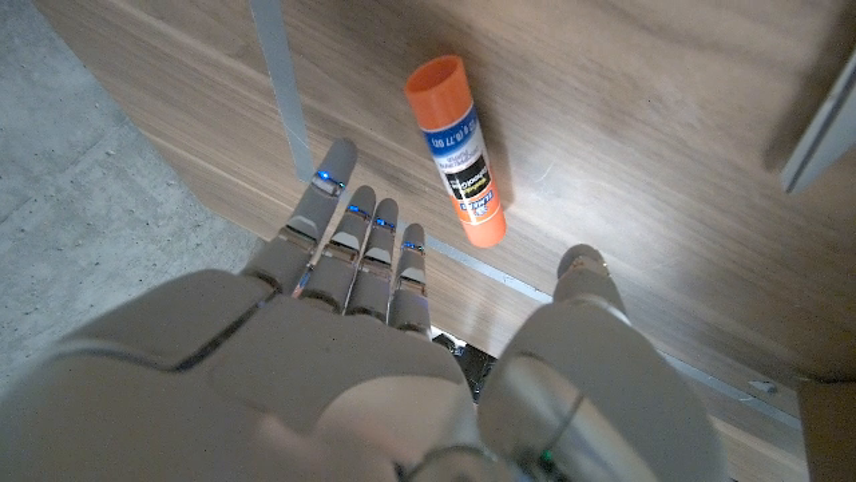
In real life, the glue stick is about 10 cm long.
